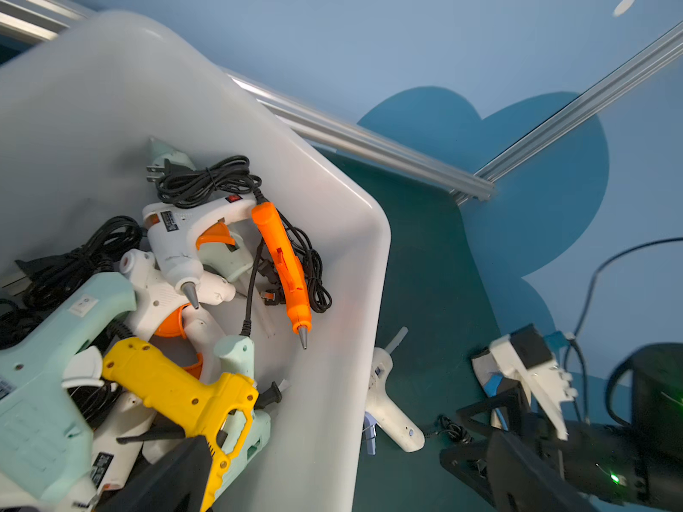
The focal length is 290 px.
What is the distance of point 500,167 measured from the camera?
0.689 m

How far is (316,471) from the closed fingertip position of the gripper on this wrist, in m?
0.164

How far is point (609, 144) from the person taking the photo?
1.822 ft

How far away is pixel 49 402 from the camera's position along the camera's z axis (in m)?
0.169

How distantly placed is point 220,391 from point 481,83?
1.840 ft

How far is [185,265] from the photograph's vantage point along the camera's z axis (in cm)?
23.9

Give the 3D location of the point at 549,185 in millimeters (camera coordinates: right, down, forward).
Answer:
(463, -144, 630)

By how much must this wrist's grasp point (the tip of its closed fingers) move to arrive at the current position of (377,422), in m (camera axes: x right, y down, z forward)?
(0.042, 0.141, 0.259)

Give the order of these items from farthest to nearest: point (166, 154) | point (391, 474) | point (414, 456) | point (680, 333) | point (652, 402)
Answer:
point (680, 333), point (414, 456), point (391, 474), point (166, 154), point (652, 402)

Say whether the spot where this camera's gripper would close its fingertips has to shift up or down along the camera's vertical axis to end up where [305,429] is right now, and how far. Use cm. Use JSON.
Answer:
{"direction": "down", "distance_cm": 9.1}

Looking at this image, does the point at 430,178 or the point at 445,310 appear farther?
the point at 430,178

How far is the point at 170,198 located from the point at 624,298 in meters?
0.759

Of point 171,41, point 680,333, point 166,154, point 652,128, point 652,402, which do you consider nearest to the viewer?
point 652,402

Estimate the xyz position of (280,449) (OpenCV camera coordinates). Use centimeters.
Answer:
(-5.7, 17.1, 26.2)

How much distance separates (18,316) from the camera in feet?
0.717

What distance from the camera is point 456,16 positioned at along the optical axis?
15.27 inches

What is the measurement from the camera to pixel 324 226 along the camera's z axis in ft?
1.240

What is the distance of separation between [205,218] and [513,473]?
281 millimetres

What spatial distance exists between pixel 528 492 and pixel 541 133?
732 mm

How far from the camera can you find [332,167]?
329 millimetres

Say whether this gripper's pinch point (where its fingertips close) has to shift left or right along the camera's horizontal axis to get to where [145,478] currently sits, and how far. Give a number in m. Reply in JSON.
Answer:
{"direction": "left", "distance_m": 0.051}

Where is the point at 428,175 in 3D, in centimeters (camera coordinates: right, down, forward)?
(18.8, -15.8, 61.7)

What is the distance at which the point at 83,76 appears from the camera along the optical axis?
0.718 ft

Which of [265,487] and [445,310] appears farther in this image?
[445,310]

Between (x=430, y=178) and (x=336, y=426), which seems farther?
(x=430, y=178)

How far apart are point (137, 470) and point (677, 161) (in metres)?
0.841

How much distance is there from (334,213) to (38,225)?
26.1 cm
